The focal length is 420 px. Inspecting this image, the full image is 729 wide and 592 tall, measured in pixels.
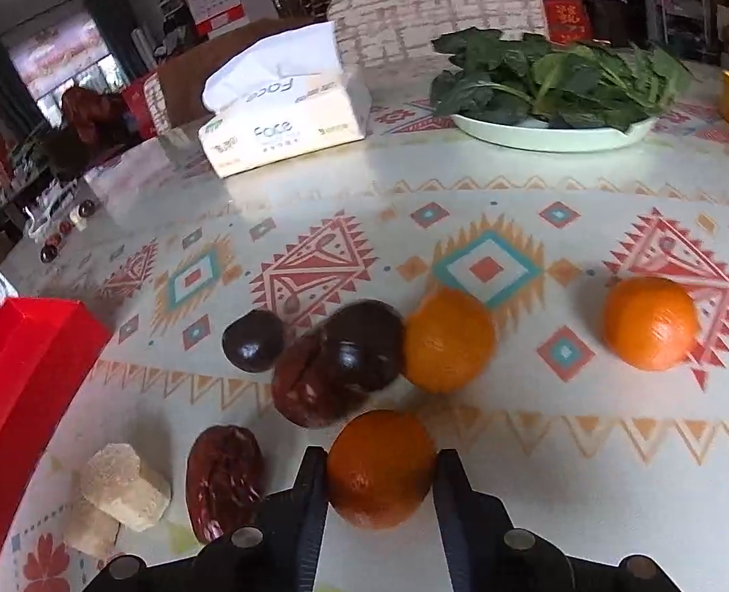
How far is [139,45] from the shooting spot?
5101mm

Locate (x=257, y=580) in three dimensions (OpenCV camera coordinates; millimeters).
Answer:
(-21, 53, 63)

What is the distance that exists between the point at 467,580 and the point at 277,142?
33.3 cm

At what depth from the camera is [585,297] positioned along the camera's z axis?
0.507 feet

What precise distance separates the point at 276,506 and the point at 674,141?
1.067ft

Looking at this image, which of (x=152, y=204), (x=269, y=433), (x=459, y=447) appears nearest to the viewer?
(x=459, y=447)

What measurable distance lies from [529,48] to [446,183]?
0.13 m

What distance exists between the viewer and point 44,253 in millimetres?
426

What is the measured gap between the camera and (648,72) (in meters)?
0.20

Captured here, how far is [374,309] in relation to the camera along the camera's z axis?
0.13 metres

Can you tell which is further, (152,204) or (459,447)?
(152,204)

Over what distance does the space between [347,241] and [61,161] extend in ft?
12.06

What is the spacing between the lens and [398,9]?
643 millimetres

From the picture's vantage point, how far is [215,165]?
13.56 inches

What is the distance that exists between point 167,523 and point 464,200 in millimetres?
218

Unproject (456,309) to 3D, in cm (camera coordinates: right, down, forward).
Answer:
(2.8, 0.4, 12.6)

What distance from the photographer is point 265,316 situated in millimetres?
170

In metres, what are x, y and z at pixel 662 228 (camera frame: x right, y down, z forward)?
(0.149, -0.040, 0.168)

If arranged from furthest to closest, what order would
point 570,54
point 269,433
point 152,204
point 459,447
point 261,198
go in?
1. point 152,204
2. point 261,198
3. point 570,54
4. point 269,433
5. point 459,447

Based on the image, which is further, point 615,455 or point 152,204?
point 152,204

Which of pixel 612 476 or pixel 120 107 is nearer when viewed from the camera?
pixel 612 476

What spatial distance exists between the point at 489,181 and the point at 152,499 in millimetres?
237

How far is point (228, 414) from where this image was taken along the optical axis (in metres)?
0.17
